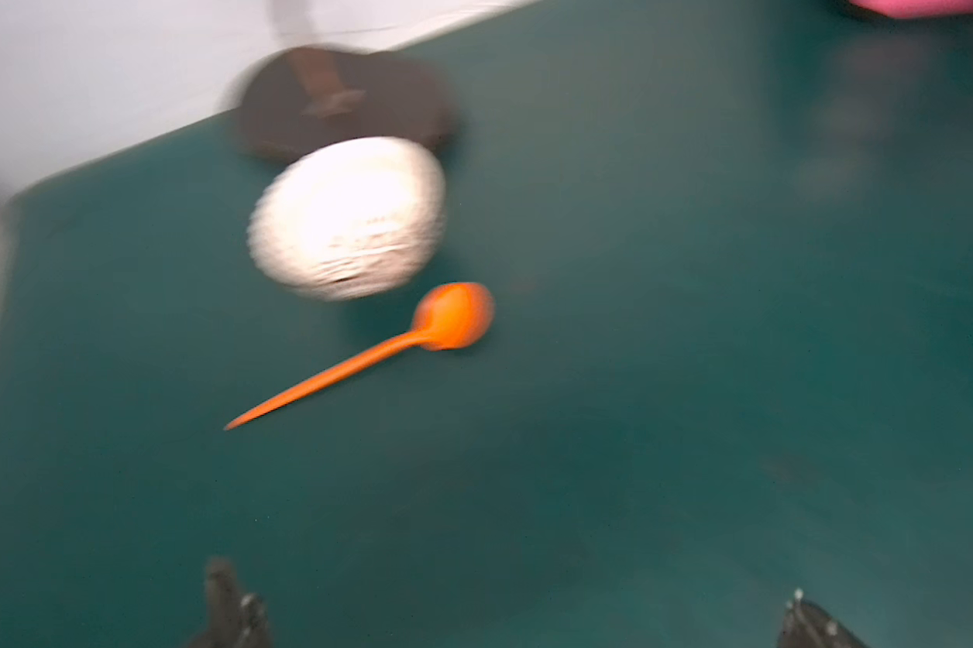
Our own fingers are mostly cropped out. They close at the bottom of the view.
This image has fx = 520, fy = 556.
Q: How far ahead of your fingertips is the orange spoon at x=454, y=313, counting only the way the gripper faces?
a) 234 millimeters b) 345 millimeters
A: a
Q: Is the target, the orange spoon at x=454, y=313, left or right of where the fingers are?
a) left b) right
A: a
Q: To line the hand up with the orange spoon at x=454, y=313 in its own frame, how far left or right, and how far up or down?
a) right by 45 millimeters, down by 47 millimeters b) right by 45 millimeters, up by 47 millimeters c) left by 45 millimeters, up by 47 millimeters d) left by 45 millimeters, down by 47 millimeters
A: d
